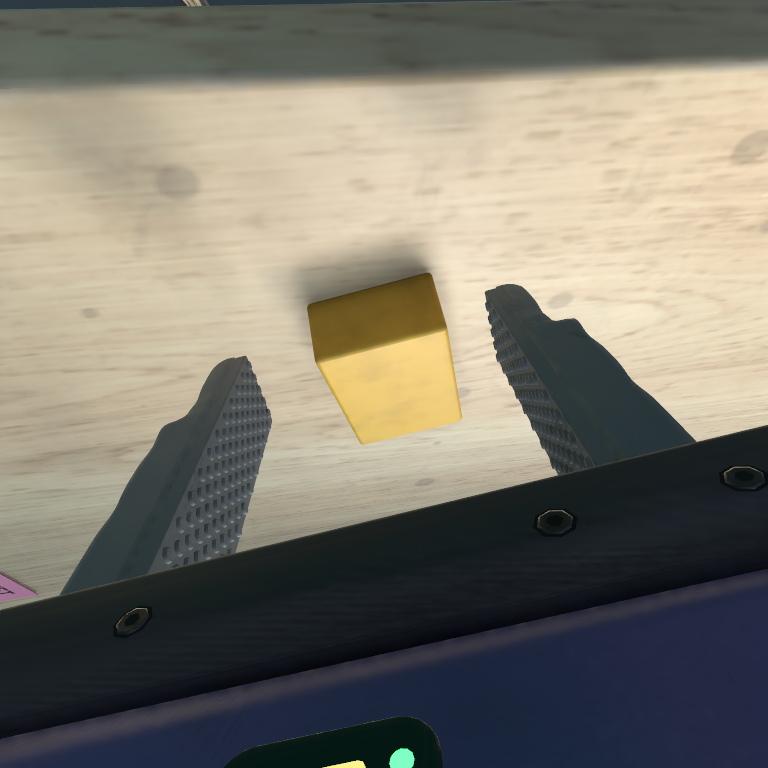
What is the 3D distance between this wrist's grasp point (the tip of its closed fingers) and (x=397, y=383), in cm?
6.0

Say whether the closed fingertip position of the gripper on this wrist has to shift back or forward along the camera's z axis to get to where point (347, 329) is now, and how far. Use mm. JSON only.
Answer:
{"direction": "forward", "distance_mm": 39}

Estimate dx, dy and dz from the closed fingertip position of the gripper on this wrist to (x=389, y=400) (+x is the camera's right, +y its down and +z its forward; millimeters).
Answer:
(5, 15, 70)

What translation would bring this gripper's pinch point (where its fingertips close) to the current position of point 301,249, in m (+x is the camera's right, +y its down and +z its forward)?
(-0.025, -0.039, 0.024)

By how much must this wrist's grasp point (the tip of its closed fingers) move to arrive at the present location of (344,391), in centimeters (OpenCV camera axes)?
(-1.3, 1.1, 5.6)

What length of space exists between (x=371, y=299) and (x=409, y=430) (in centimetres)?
7.8

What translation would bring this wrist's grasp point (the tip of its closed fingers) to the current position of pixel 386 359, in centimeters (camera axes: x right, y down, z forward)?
(0.4, -0.1, 4.2)

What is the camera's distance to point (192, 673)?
62 millimetres

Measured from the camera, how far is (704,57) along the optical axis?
0.581 feet

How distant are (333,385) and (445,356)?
0.045 metres

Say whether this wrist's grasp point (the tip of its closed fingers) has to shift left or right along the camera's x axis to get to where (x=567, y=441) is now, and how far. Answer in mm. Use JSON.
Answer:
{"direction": "right", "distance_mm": 36}

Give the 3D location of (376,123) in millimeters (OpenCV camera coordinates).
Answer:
(-2, -74, 173)

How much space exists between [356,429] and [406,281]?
0.076 meters

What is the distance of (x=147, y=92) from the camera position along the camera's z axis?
15.3 centimetres

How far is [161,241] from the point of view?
0.641ft

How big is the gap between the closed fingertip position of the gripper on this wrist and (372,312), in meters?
0.045

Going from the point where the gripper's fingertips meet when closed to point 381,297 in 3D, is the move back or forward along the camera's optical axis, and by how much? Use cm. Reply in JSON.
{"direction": "forward", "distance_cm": 4.3}

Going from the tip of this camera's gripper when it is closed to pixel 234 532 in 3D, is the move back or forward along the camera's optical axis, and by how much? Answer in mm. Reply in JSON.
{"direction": "back", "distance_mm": 48}

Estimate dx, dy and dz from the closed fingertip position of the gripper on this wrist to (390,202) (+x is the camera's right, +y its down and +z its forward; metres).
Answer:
(0.005, -0.052, 0.013)

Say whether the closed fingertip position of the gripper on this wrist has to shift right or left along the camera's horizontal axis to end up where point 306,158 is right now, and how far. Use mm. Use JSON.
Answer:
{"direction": "left", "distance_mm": 20}
